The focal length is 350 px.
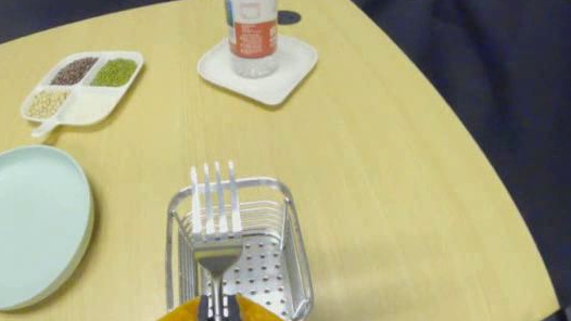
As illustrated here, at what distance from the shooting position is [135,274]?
0.255 metres

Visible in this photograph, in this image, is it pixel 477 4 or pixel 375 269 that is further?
pixel 477 4

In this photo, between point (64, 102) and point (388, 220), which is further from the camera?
point (64, 102)

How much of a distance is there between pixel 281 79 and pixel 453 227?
27.7 cm

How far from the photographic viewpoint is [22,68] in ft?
1.562

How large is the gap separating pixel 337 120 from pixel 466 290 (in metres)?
0.243

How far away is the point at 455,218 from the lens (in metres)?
0.297

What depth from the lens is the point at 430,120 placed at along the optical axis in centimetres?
38.4

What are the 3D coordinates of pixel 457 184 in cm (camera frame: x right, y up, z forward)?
(17.6, -2.9, 32.4)

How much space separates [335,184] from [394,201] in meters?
0.059

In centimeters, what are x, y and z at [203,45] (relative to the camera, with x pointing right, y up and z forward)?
(-12.1, 20.3, 49.8)

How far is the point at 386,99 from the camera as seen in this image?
16.09 inches

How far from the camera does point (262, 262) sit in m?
0.268

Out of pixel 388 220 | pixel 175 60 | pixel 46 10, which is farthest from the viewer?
pixel 46 10

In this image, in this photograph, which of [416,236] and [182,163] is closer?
[416,236]

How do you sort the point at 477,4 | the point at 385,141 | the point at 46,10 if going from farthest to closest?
1. the point at 477,4
2. the point at 46,10
3. the point at 385,141

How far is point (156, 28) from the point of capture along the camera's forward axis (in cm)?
54.1

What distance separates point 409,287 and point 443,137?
0.655 feet

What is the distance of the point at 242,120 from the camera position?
0.384m

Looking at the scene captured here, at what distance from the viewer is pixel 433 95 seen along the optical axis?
412 millimetres

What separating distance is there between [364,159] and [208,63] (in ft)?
0.831

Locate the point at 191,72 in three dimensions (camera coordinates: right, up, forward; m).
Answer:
(-0.125, 0.138, 0.449)

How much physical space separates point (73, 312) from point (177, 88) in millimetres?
328
